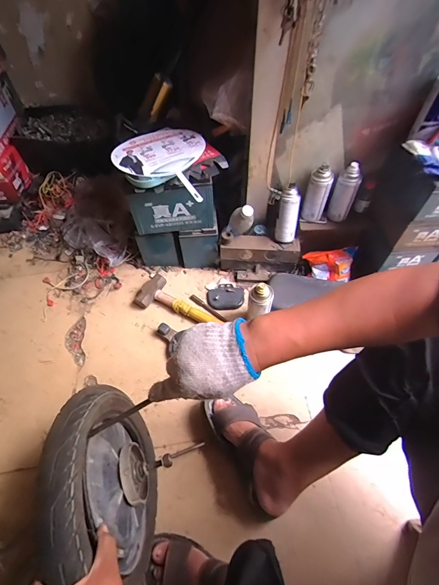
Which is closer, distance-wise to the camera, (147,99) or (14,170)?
(147,99)

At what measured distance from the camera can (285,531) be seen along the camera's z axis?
0.66 meters

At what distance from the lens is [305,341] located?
0.37 m

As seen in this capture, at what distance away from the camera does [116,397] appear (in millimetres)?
585

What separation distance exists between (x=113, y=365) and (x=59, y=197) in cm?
71.8

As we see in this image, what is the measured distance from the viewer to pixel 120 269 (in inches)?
41.50

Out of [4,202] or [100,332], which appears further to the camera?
[4,202]

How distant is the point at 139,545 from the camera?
0.56m

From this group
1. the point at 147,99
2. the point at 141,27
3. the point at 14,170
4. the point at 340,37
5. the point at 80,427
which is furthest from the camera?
the point at 141,27

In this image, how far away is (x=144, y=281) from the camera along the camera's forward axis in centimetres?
102.6

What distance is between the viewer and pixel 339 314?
1.194ft

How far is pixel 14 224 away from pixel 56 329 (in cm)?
48.2

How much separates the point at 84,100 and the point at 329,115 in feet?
3.56

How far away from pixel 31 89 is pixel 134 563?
1.66m

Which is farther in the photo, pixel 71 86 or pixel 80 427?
pixel 71 86

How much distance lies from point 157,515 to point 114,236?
2.683 feet

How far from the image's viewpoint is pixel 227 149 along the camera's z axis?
86.7cm

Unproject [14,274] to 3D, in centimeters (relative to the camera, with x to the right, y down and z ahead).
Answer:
(-70.6, -6.1, 105.5)

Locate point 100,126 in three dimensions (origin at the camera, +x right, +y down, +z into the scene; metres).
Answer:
(-0.474, -0.663, 1.218)

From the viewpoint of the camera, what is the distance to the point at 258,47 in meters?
0.59

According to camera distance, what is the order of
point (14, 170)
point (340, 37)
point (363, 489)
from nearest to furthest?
point (340, 37) < point (363, 489) < point (14, 170)

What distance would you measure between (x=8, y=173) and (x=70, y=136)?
0.25 m

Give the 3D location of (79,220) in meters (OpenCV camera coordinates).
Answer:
(-0.502, -0.259, 1.098)
